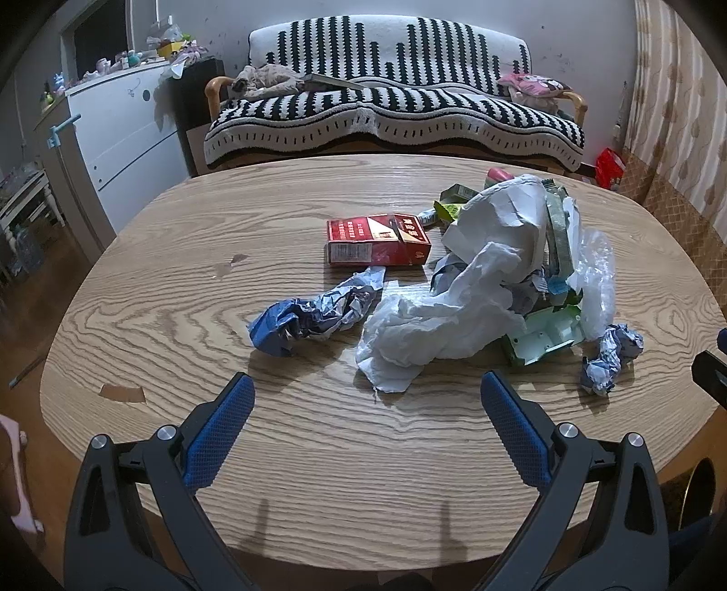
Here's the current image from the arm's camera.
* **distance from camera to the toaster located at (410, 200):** no toaster in this image
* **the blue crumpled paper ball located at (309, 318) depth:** 18.1 cm
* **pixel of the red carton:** (377, 241)
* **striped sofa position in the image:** (391, 114)
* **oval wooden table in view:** true
